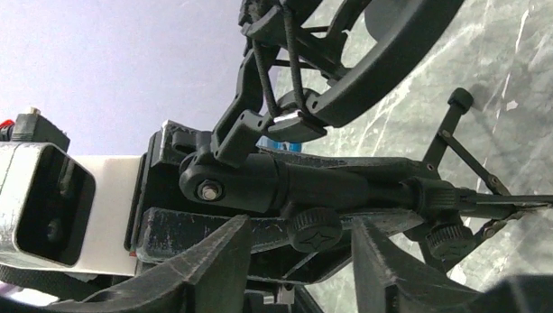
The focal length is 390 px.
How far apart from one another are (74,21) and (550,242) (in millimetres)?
683

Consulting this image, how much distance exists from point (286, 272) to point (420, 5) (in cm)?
15.6

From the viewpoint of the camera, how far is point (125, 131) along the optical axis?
0.687 meters

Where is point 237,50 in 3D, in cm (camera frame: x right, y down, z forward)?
(-6.6, -18.6, 71.4)

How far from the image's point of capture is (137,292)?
0.257 feet

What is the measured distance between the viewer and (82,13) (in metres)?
0.640

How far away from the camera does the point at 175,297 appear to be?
76mm

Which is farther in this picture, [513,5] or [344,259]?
[513,5]

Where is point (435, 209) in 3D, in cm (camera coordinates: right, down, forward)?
(7.5, 2.5, 17.8)

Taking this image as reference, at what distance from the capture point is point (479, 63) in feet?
0.899

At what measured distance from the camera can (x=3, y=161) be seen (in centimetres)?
15.1

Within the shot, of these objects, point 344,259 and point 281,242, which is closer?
point 281,242

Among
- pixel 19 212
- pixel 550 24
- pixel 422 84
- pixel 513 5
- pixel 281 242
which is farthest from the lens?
pixel 422 84

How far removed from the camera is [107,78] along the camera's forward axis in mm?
666

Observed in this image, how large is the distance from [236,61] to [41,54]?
0.295 m

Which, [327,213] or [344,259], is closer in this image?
[327,213]

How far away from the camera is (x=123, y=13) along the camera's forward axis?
25.79 inches

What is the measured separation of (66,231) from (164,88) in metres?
0.551

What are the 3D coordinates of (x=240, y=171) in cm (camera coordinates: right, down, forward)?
(-1.3, 0.6, 15.0)

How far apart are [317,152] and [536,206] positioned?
0.324m

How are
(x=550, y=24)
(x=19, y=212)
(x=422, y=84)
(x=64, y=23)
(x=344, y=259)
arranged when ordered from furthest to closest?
(x=64, y=23), (x=422, y=84), (x=550, y=24), (x=344, y=259), (x=19, y=212)

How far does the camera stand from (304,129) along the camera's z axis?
0.348 ft

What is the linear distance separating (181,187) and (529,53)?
0.747ft
